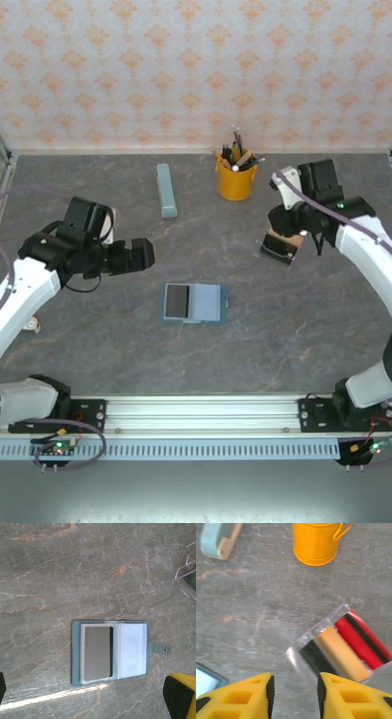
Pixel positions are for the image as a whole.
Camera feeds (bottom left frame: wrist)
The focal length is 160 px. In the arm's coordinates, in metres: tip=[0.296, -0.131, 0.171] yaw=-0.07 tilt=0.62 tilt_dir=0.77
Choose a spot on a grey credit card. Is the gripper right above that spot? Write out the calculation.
Grey credit card: pixel (96, 653)
Spot straight below the gripper: (38, 643)
Offset right in the picture ~ 0.090 m
Offset up in the picture ~ -0.021 m
Picture right, in the arm's axes = (cos(yaw), sin(yaw)) = (cos(-0.07), sin(-0.07)) = (0.998, -0.070)
Picture up, in the arm's axes = (-sin(yaw), cos(yaw)) = (0.070, 0.998)
Move = offset right * picture right + offset up * picture up = 0.090 * (0.998, -0.070) + (-0.021) * (0.070, 0.998) = (0.088, -0.027) m
New position = tip + move = (0.296, -0.131) + (0.088, -0.027) = (0.384, -0.158) m
Length of the move = sqrt(0.088**2 + (-0.027)**2) = 0.092 m
Lined up (within 0.02 m)? 0.092 >= 0.02, so no
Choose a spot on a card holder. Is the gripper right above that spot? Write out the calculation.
Card holder: pixel (134, 644)
Spot straight below the gripper: (38, 643)
Offset right in the picture ~ 0.168 m
Offset up in the picture ~ -0.012 m
Picture right, in the arm's axes = (cos(yaw), sin(yaw)) = (cos(-0.07), sin(-0.07)) = (0.998, -0.070)
Picture up, in the arm's axes = (-sin(yaw), cos(yaw)) = (0.070, 0.998)
Move = offset right * picture right + offset up * picture up = 0.168 * (0.998, -0.070) + (-0.012) * (0.070, 0.998) = (0.167, -0.024) m
New position = tip + move = (0.296, -0.131) + (0.167, -0.024) = (0.463, -0.155) m
Length of the move = sqrt(0.167**2 + (-0.024)**2) = 0.169 m
Lined up (within 0.02 m)? 0.169 >= 0.02, so no
